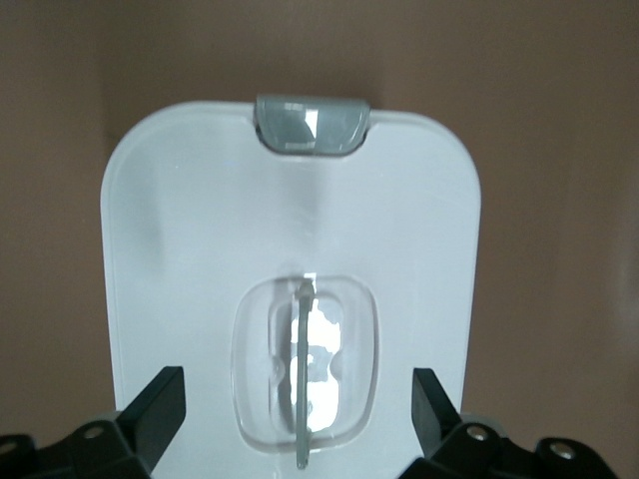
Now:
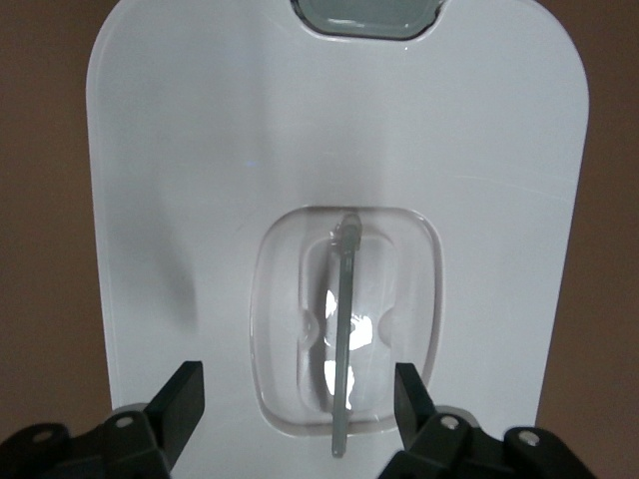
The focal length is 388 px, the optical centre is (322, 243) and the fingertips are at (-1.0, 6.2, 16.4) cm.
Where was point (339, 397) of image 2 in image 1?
[301, 420]
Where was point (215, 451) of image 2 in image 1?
[202, 469]
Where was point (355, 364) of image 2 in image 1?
[313, 394]
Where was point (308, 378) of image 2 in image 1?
[277, 408]
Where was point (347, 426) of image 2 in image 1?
[309, 443]
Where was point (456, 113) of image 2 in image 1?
[382, 205]
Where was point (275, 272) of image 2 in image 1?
[249, 328]
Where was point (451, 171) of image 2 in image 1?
[381, 246]
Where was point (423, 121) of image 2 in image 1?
[358, 212]
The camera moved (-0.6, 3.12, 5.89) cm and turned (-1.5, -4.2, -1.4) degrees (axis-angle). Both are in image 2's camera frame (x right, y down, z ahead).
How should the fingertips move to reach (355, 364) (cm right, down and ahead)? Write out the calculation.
Same point in image 1: (313, 394)
Lens distortion: small
Corrected for the turn = (313, 394) rotated by (1.5, 4.2, 1.4) degrees = (338, 383)
Shift in y = 383 - 364 = 19 px
Pixels from centre = 383 - 243 = 140 px
Depth = (focal length × move down - pixels from centre × move ahead) / shift = (388 × 3.12 - 140 × 5.89) / 19 = (1210.56 - 824.6) / 19 = 385.96 / 19 = 20.3 cm
Right of the camera = (x - centre x) × depth / focal length = (355 - 322) × 20.3 / 388 = 1.7 cm
Down from the camera = (y - centre y) × depth / focal length = (364 - 243) × 20.3 / 388 = 6.3 cm
From the fingertips = (right, down, depth) - fingertips = (1.7, 6.3, 20.3) - (-1.0, 6.2, 16.4) = (2.7, 0.1, 3.9) cm
Between the fingers? no
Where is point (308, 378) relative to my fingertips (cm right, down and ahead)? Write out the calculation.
Same point in image 1: (277, 408)
Lens distortion: small
Corrected for the turn = (277, 408) rotated by (1.5, 4.2, 1.4) degrees = (302, 394)
Shift in y = 394 - 378 = 16 px
Pixels from centre = 394 - 243 = 151 px
Depth = (focal length × move down - pixels from centre × move ahead) / shift = (388 × 3.12 - 151 × 5.89) / 16 = (1210.56 - 889.39) / 16 = 321.17 / 16 = 20.1 cm
Right of the camera = (x - centre x) × depth / focal length = (308 - 322) × 20.1 / 388 = -0.7 cm
Down from the camera = (y - centre y) × depth / focal length = (378 - 243) × 20.1 / 388 = 7.0 cm
From the fingertips = (right, down, depth) - fingertips = (-0.7, 7.0, 20.1) - (-1.0, 6.2, 16.4) = (0.3, 0.8, 3.7) cm
Between the fingers? no
